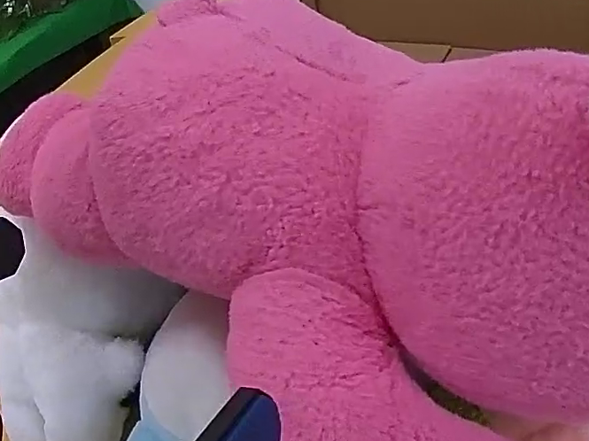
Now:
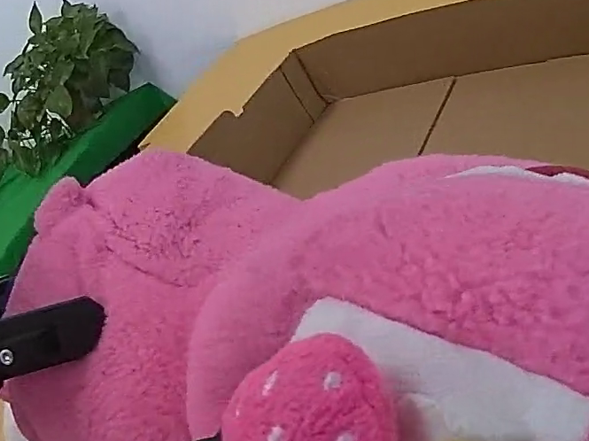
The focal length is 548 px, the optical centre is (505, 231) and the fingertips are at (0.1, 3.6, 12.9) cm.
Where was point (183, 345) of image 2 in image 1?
[360, 121]
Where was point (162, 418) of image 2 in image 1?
[328, 178]
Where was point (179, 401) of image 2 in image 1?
[350, 165]
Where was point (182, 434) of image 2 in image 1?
[346, 195]
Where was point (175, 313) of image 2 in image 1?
[348, 97]
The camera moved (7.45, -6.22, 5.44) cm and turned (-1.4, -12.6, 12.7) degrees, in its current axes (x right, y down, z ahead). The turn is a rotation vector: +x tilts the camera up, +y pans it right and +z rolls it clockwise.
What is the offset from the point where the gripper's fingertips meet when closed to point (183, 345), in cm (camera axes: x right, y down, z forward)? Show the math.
In image 1: (360, 121)
Lens distortion: too large to triangulate
Estimated depth ≈ 13.3 cm
Right of the camera ≈ -9.1 cm
Down from the camera ≈ 3.2 cm
From the fingertips = (right, down, depth) − fingertips = (-9.1, 3.2, 13.3) − (0.1, 3.6, 12.9) = (-9.2, -0.4, 0.4) cm
Is that point where the fingertips would close? no
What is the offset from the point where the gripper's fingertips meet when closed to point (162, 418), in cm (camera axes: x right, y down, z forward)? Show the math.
In image 1: (328, 178)
Lens distortion: too large to triangulate
Estimated depth ≈ 12.4 cm
Right of the camera ≈ -9.5 cm
Down from the camera ≈ 5.2 cm
From the fingertips = (right, down, depth) − fingertips = (-9.5, 5.2, 12.4) − (0.1, 3.6, 12.9) = (-9.6, 1.6, -0.5) cm
Is that point where the fingertips would close? no
